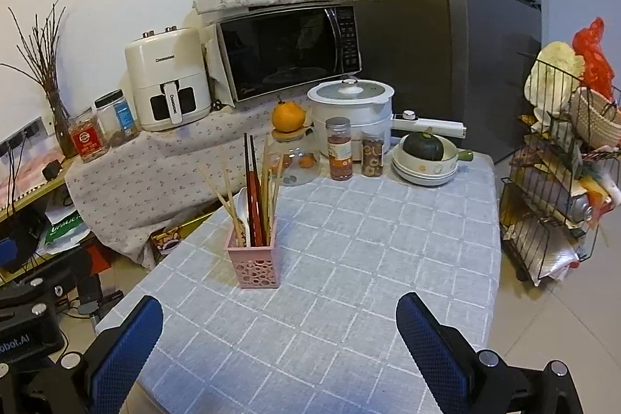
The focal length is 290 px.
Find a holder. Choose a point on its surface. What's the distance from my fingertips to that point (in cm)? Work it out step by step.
Where the fingertips would meet: pixel (282, 298), depth ≈ 12.9 cm
Holder: pixel (255, 264), depth ≈ 45.1 cm
Ahead = object depth - fingertip depth = 45.1 - 12.9 = 32.2 cm
Right of the fingertips ≈ -4.0 cm
Down from the fingertips ≈ 3.6 cm
Straight-line distance = sqrt(ahead^2 + right^2 + down^2) = sqrt(32.2^2 + (-4.0)^2 + 3.6^2) = 32.6 cm
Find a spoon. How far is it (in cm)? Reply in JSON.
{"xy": [247, 230], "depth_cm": 47.3}
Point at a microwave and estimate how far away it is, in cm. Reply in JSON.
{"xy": [270, 48], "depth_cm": 72.1}
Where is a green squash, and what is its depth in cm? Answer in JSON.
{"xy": [423, 145], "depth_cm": 58.8}
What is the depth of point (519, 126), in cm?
101.7
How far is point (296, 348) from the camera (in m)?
0.391
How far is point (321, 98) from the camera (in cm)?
68.2
